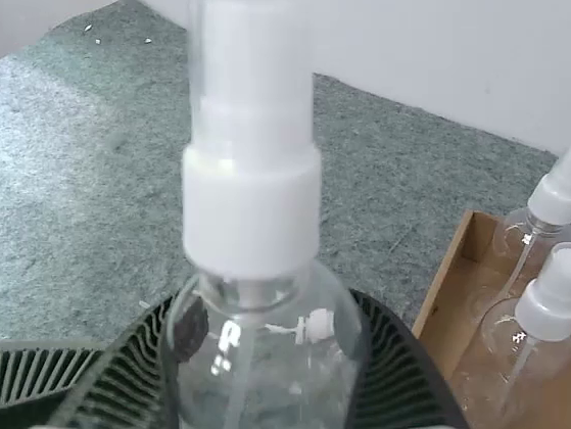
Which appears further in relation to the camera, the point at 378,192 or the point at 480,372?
the point at 378,192

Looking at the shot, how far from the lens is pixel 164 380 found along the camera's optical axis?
3.50 inches

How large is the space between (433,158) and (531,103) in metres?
0.10

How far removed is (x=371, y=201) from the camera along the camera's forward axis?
0.38 metres

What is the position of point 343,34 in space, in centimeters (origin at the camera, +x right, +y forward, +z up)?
(6.0, 47.6, 18.7)

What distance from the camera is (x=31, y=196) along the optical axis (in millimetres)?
403

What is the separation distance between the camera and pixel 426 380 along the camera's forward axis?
86 mm

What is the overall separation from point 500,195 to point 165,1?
479 mm

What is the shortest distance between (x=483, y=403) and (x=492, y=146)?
23.3 cm

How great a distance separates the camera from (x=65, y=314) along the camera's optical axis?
329 mm

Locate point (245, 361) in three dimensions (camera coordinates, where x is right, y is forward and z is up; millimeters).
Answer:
(-8, 91, -29)

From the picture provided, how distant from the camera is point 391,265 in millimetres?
338

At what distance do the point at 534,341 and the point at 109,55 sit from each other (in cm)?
52.6

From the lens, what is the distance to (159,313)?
0.10 meters

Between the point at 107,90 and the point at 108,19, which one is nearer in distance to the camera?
the point at 107,90

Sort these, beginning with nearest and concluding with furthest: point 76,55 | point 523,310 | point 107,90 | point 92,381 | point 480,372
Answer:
point 92,381 → point 523,310 → point 480,372 → point 107,90 → point 76,55

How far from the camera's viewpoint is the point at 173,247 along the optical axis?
0.36m

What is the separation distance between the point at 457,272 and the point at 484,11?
21.9 centimetres

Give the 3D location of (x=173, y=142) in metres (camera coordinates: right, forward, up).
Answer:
(-0.107, 0.438, 0.068)

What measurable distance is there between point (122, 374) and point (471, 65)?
41.9 centimetres

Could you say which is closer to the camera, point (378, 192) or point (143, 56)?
point (378, 192)

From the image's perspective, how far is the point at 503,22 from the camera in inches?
14.82

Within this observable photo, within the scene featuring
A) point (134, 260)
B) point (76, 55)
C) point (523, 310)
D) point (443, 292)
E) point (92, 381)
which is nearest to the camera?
point (92, 381)
